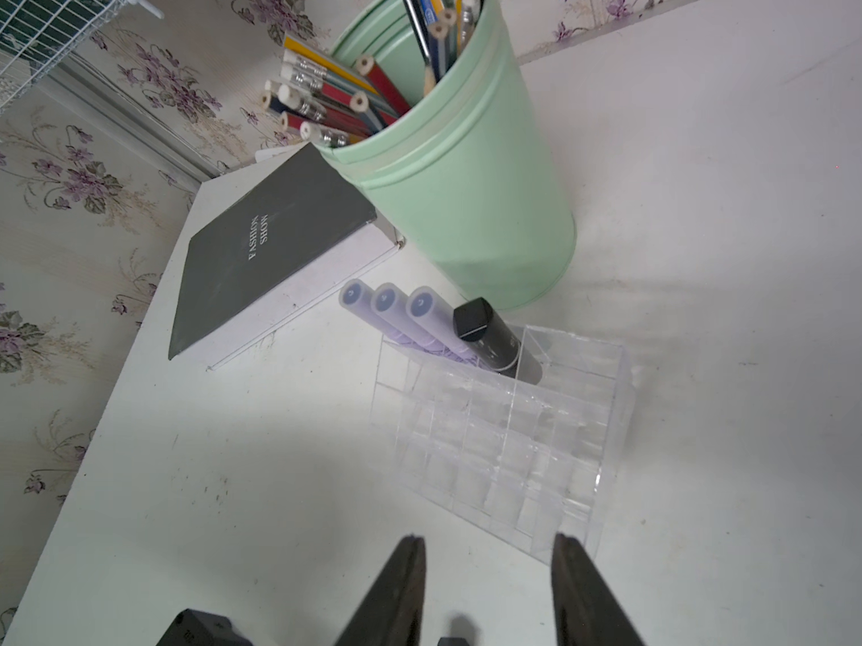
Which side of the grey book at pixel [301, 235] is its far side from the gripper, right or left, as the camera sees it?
left
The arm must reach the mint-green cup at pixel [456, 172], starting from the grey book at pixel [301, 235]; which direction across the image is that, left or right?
right
